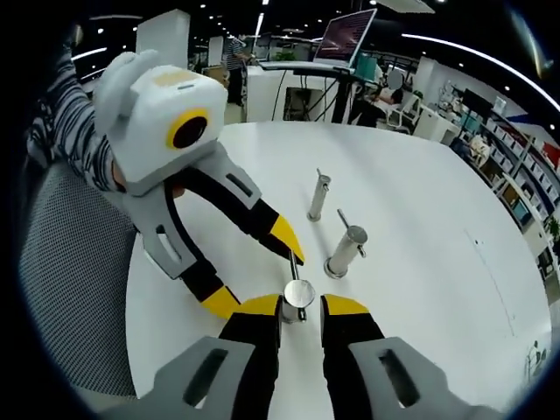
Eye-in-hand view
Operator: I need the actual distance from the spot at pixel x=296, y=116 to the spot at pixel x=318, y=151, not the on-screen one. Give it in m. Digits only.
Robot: 2.274
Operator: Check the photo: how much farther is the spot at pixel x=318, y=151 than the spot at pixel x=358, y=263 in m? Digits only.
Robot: 0.166
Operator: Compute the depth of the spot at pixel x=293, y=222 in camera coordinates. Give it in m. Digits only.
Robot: 0.235
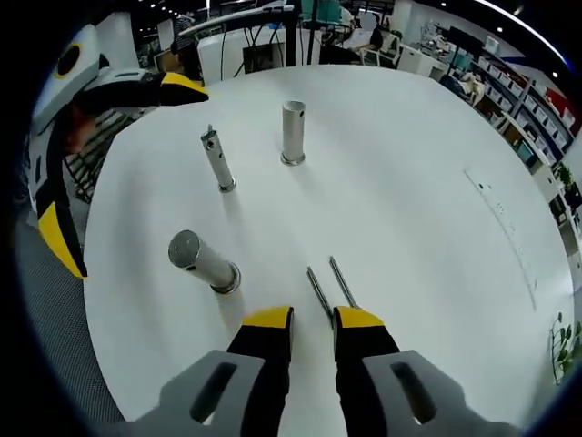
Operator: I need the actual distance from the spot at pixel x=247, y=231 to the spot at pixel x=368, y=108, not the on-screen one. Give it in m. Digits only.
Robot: 0.280
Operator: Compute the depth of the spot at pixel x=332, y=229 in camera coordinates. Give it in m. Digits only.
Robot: 0.160
